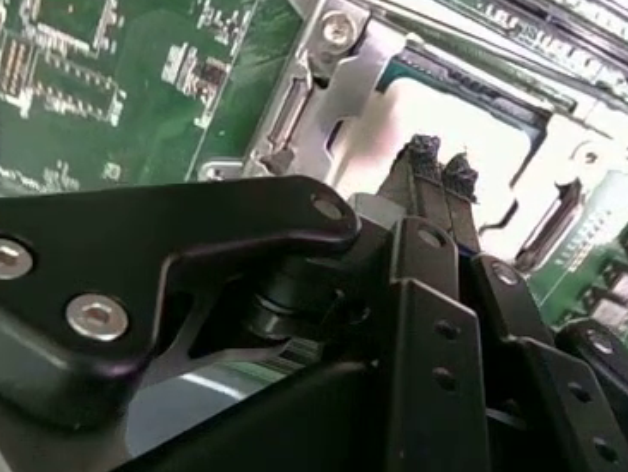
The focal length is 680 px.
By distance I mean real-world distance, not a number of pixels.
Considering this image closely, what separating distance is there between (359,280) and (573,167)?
0.280 ft

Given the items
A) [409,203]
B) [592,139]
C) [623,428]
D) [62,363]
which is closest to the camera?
[62,363]

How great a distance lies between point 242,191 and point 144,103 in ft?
0.258

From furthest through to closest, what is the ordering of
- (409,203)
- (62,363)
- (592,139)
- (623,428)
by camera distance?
(592,139) > (409,203) > (623,428) > (62,363)

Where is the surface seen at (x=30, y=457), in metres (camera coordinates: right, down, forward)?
(-0.028, 0.022, 0.069)

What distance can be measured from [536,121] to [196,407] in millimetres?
126

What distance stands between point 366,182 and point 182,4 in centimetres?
6.0

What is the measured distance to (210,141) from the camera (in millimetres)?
178

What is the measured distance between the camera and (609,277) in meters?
0.186

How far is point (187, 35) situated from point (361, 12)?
0.042 metres

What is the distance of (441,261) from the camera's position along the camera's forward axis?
114 millimetres

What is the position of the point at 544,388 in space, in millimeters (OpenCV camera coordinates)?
(31, 20, 89)

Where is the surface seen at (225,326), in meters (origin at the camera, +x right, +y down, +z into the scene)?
(-0.013, 0.014, 0.107)

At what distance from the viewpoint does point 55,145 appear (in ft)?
0.600

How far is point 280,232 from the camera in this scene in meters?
0.102

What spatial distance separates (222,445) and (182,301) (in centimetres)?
3.2

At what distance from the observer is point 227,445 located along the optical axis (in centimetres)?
7.0

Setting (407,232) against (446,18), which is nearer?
(407,232)

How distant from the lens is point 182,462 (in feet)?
0.216

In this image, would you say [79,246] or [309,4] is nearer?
[79,246]

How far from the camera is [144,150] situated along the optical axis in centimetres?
18.1

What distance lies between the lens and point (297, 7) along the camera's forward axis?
0.157 metres

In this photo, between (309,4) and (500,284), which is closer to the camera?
(500,284)
